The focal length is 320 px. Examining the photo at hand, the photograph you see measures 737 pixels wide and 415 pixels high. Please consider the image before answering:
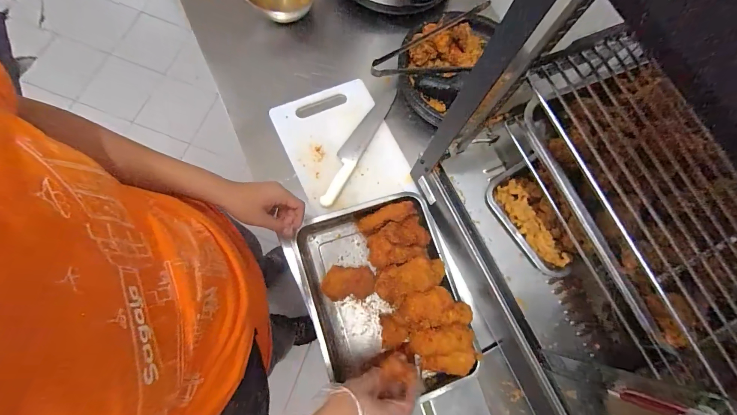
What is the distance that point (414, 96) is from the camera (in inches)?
30.28

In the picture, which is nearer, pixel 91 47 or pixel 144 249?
pixel 144 249

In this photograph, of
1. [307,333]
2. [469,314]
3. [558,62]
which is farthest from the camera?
[307,333]

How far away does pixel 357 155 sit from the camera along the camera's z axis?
0.746 m

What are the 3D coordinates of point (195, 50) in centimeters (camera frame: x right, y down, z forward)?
(-87.2, -79.0, 158.9)

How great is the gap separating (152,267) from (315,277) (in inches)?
14.65

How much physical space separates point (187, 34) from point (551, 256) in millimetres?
2000

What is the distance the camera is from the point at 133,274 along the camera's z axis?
270mm

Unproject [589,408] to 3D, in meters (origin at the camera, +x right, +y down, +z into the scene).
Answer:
(0.364, 0.332, 0.520)

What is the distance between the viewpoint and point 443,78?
0.736 m

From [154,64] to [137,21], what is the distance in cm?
34.8

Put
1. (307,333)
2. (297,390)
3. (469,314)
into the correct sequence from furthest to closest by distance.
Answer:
(307,333) > (297,390) > (469,314)

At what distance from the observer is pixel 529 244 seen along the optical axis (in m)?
0.574

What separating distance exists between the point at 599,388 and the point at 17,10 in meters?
2.763

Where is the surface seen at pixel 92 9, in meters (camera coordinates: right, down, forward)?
(-1.465, -1.051, 1.672)

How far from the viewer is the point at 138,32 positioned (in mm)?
1670

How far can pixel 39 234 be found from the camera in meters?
0.208

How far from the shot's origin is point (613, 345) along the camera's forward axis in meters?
0.565

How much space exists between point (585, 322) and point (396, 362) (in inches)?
13.83

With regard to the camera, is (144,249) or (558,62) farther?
(558,62)

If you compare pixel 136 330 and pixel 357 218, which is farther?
pixel 357 218

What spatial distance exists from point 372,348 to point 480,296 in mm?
262

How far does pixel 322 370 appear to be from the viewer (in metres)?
1.270
